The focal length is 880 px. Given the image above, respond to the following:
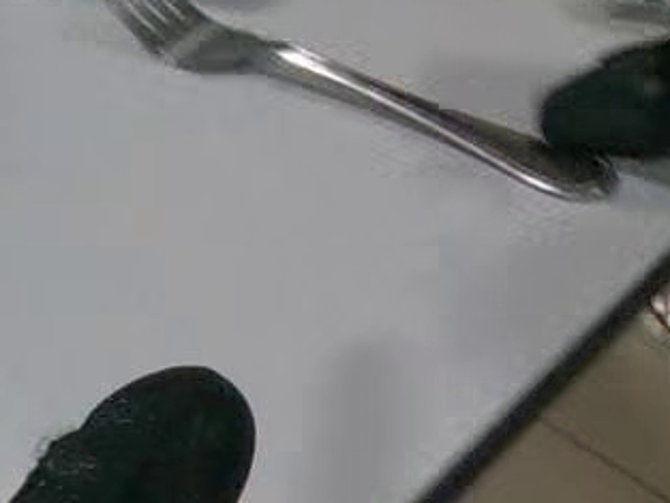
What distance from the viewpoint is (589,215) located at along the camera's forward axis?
21.1 cm

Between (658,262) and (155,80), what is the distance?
15.8 cm

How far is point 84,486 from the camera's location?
71 mm

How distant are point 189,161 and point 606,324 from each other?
0.12 metres

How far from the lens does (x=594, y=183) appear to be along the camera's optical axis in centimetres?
22.0

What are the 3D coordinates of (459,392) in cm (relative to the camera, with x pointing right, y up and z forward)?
(2.6, -3.0, 17.9)

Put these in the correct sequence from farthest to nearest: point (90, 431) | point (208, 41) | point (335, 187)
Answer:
point (208, 41), point (335, 187), point (90, 431)

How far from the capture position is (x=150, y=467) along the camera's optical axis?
0.07 meters

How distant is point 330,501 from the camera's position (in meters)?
0.17

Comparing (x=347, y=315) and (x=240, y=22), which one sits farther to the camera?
(x=240, y=22)

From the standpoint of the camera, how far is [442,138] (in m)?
0.24

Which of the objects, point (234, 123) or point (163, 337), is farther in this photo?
point (234, 123)

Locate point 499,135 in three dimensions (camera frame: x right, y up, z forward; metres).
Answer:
(0.046, 0.031, 0.237)

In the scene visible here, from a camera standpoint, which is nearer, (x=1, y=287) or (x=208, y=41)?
(x=1, y=287)

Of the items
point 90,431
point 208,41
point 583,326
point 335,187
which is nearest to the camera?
point 90,431

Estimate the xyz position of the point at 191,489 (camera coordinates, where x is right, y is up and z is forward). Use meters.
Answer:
(-0.013, -0.023, 0.082)

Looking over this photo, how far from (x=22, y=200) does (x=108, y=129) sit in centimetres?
3.3

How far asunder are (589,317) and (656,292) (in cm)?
2.8

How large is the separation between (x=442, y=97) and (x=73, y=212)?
10.5cm

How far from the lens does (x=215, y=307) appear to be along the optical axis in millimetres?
205

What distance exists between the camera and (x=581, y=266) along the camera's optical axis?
0.20 meters

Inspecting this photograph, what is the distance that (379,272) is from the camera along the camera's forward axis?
20.7 cm

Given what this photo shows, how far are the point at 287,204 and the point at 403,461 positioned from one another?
83 millimetres
